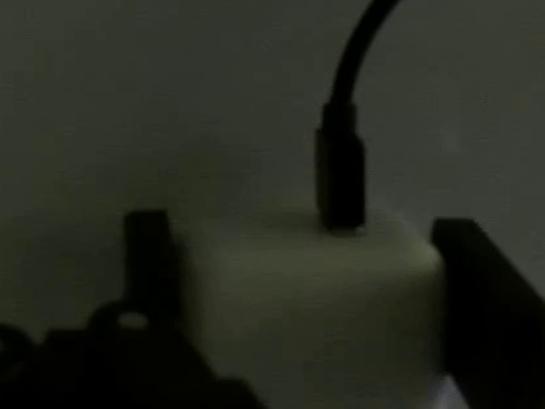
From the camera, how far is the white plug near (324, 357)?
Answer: 6.3 inches
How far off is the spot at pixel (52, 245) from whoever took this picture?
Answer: 7.1 inches
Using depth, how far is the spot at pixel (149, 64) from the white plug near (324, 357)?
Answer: 2.4 inches
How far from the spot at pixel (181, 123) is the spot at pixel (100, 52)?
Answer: 0.8 inches
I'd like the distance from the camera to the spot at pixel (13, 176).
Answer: 7.0 inches
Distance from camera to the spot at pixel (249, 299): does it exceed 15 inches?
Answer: no
